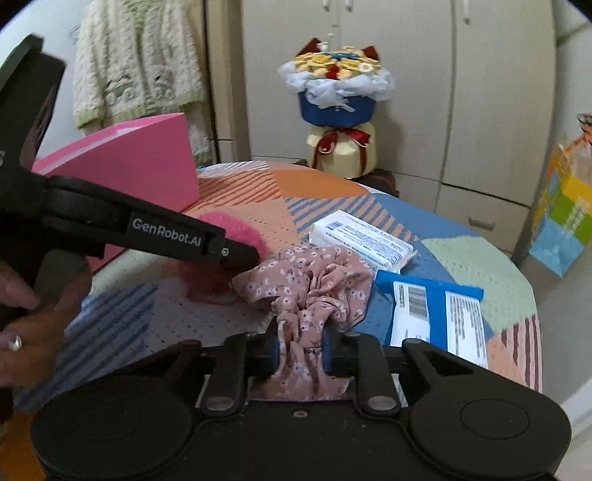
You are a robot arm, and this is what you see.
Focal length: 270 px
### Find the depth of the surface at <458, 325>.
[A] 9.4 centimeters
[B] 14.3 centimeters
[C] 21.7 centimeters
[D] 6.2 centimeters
B

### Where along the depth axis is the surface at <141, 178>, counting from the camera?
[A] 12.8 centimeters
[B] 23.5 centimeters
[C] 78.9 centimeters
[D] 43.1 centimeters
B

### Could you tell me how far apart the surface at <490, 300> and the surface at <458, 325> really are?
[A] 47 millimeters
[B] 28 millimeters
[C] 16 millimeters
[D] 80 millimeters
D

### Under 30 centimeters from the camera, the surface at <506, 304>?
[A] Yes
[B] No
A

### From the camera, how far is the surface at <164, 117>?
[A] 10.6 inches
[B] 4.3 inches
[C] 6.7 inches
A

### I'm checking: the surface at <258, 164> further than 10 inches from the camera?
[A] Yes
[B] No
A

